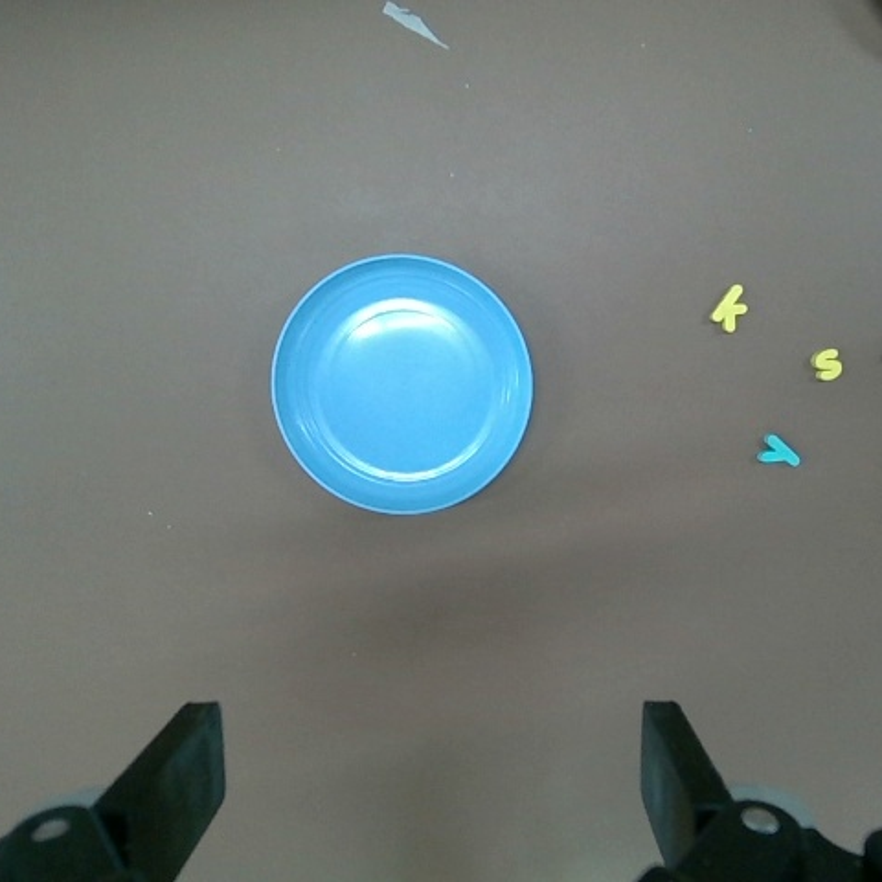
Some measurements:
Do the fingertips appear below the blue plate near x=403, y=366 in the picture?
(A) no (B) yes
B
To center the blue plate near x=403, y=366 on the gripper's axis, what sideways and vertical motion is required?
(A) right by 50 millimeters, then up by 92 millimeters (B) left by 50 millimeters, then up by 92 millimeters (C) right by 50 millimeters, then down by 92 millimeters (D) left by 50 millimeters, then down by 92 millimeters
B
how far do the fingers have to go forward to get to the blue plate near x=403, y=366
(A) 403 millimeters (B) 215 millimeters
A
